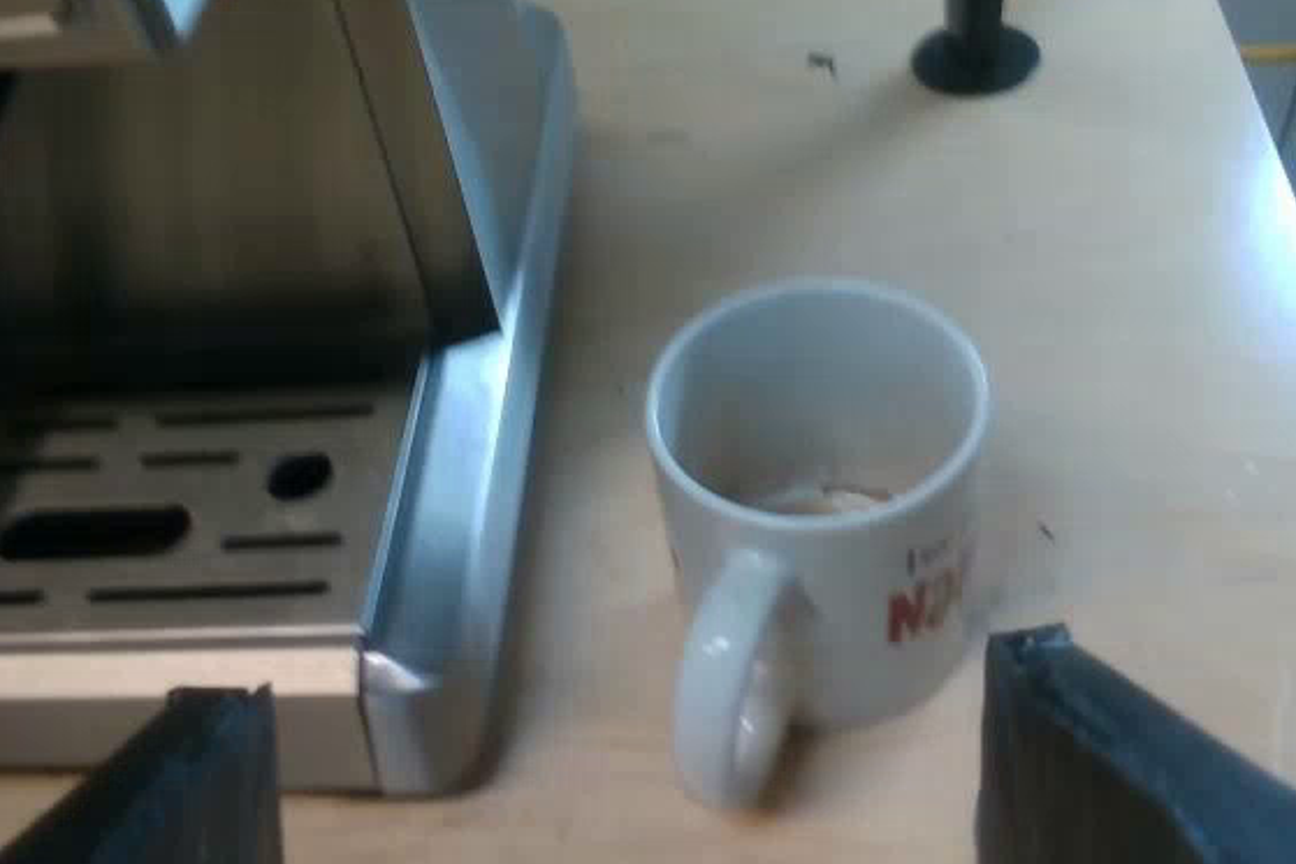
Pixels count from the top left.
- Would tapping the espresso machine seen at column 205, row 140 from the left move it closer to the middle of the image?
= yes
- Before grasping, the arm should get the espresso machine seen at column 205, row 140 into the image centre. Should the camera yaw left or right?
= left
